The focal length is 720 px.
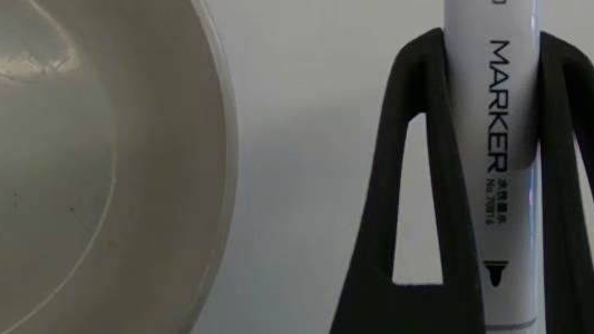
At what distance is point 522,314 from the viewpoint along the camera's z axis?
11.4 cm

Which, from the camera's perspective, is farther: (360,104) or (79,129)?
(360,104)

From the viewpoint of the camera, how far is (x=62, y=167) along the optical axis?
0.161 m

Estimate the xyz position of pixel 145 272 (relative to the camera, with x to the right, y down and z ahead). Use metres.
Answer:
(-0.027, 0.019, 0.144)

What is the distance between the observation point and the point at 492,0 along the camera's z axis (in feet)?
0.346

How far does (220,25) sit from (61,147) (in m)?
0.047

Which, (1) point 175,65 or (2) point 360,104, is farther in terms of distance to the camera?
(2) point 360,104

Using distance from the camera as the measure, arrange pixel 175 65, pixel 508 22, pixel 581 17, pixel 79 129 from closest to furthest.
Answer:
pixel 508 22 < pixel 175 65 < pixel 79 129 < pixel 581 17

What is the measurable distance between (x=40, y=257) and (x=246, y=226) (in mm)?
45

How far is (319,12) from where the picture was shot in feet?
0.620

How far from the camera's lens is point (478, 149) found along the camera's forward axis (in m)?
0.110

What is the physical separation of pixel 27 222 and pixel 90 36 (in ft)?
0.130

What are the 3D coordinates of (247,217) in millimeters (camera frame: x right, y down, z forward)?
(-11, 12, 183)

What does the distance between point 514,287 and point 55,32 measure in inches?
4.16

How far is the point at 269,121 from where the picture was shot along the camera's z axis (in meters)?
0.185

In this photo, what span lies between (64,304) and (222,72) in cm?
6.7

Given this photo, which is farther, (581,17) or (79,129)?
(581,17)

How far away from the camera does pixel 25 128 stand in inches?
6.26

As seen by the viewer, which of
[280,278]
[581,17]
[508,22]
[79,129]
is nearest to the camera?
[508,22]

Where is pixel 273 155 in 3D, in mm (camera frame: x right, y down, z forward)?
(-5, -3, 185)

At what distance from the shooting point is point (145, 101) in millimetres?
153

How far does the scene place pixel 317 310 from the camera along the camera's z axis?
0.188 metres

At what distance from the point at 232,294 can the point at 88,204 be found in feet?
0.135
